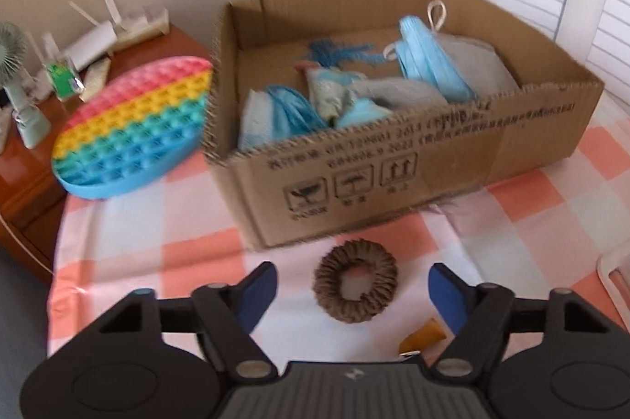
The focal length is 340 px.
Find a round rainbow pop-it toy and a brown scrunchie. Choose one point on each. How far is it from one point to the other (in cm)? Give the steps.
Round rainbow pop-it toy: at (142, 125), depth ≈ 26.1 cm
Brown scrunchie: at (356, 253), depth ≈ 18.2 cm
Offset in the image plane ≈ 21.2 cm
Depth offset = 26.1 − 18.2 = 7.9 cm
Total distance = √(offset in the image plane² + depth offset²) = √(21.2² + 7.9²) = 22.6 cm
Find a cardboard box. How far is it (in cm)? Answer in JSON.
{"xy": [315, 185], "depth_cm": 16.3}
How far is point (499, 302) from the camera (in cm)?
8.6
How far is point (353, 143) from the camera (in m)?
0.151
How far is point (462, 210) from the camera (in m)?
0.215
